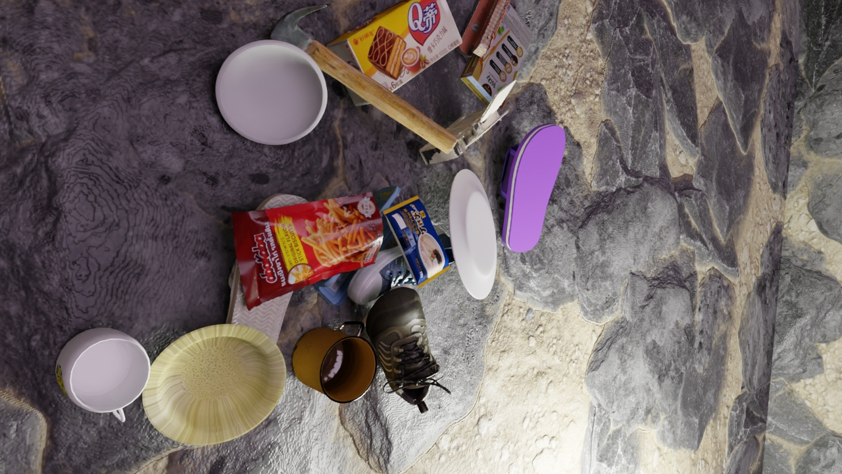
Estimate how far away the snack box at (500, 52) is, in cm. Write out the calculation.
Edges: (506, 8), (488, 103)
Real span across the view ~ 19.3 cm
Span in the image = sqrt((506 - 488)**2 + (103 - 8)**2) = 97 px
Focal length ~ 600 px
Distance = focal length * real span / span in the image = 600 * 19.3 / 97 = 119.4 cm
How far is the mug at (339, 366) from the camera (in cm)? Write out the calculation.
Edges: (291, 362), (376, 362)
Real span across the view ~ 13.2 cm
Span in the image = 376 - 291 = 85 px
Distance = focal length * real span / span in the image = 600 * 13.2 / 85 = 93.2 cm
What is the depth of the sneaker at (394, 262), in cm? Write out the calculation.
Edges: (347, 294), (449, 246)
Real span across the view ~ 19.1 cm
Span in the image = sqrt((449 - 347)**2 + (294 - 246)**2) = 113 px
Distance = focal length * real span / span in the image = 600 * 19.1 / 113 = 101.4 cm
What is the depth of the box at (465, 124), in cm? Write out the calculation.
Edges: (421, 156), (516, 82)
Real span across the view ~ 20.9 cm
Span in the image = sqrt((516 - 421)**2 + (156 - 82)**2) = 120 px
Distance = focal length * real span / span in the image = 600 * 20.9 / 120 = 104.5 cm
